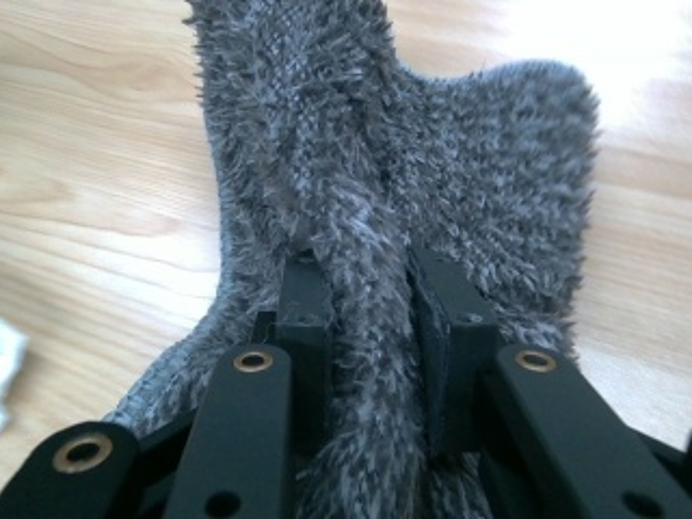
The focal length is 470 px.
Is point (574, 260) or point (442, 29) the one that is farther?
point (442, 29)

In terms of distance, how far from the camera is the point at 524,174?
0.104 meters

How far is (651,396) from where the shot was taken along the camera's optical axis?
0.119 meters

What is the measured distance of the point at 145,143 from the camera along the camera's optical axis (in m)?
0.174

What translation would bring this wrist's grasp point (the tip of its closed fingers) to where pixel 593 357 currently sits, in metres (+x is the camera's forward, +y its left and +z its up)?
(0.012, -0.060, -0.019)

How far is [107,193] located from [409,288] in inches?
5.06

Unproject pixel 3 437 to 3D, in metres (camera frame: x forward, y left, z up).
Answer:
(0.131, 0.099, -0.052)

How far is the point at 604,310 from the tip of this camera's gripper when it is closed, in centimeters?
6.8

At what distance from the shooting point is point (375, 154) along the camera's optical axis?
10.2 cm

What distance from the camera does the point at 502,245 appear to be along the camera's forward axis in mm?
98

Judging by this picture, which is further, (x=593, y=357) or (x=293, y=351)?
(x=593, y=357)

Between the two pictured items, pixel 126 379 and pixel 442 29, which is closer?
pixel 126 379

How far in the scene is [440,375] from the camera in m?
0.076

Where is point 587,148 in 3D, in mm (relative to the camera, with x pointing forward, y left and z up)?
(107, -54, 25)

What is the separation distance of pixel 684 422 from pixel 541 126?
0.260 ft

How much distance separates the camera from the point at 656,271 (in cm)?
13.3

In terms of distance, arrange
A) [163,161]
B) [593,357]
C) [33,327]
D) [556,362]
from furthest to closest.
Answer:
[163,161] → [33,327] → [593,357] → [556,362]

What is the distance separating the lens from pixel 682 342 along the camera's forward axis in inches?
4.88

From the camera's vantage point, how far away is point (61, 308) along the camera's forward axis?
0.147m

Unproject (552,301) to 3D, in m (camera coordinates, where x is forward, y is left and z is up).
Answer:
(0.095, -0.041, -0.008)

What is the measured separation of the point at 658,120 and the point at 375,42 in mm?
104

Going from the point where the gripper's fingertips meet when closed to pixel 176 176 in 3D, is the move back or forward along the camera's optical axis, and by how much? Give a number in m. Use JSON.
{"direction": "forward", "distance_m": 0.053}

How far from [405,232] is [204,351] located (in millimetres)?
46

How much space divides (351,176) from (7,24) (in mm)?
226

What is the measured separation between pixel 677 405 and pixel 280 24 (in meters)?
0.133

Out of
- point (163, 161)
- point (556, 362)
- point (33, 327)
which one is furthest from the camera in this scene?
point (163, 161)

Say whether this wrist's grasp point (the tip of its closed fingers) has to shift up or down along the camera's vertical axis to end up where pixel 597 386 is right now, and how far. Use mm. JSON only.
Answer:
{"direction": "down", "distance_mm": 26}
